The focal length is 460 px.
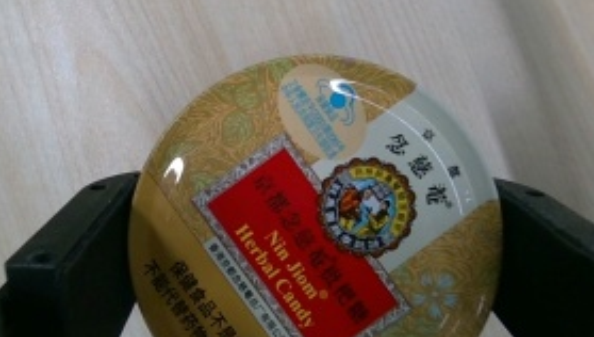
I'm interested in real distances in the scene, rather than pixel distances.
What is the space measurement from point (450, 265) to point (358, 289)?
0.049ft

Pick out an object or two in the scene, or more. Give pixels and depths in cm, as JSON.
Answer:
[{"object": "round gold candy tin", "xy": [318, 239], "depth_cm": 7.3}]

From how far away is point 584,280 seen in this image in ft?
0.22

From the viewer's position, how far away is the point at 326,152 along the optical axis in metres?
0.07

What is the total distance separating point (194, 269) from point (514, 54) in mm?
111

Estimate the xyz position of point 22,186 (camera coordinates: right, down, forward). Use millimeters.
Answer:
(-80, 5, 128)

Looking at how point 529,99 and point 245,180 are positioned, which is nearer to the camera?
point 245,180

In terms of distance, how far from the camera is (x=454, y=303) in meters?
0.07

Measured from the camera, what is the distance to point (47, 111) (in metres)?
0.13

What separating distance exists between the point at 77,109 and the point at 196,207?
78 mm

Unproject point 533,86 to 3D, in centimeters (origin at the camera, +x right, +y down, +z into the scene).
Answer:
(6.6, -2.3, 13.6)

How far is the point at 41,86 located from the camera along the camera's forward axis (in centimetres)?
12.8

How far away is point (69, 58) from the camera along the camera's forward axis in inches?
5.04

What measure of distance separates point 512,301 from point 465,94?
0.07 metres

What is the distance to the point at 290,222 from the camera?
0.239 ft

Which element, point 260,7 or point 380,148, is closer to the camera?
point 380,148

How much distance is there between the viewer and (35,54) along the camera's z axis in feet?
0.42

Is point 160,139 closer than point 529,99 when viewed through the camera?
Yes
